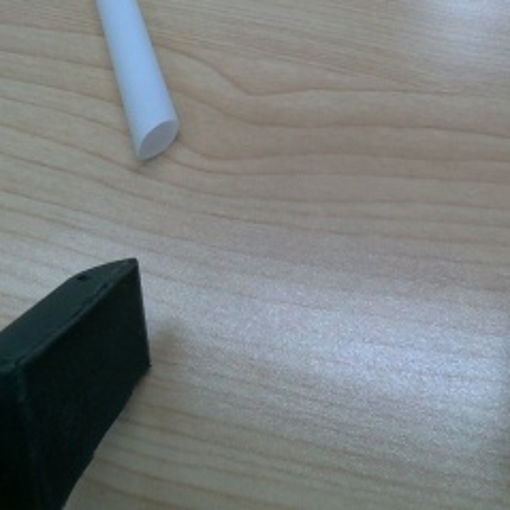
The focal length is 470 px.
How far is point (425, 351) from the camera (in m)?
0.100
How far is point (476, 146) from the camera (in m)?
0.125
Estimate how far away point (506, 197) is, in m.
0.118
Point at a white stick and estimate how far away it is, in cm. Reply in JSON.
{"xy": [144, 97], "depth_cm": 12.0}
